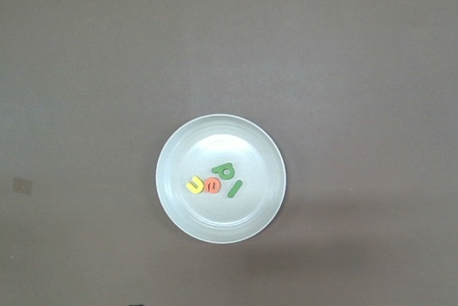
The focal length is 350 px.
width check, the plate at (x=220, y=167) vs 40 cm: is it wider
Nope
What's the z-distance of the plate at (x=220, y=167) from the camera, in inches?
About 21.8 in.
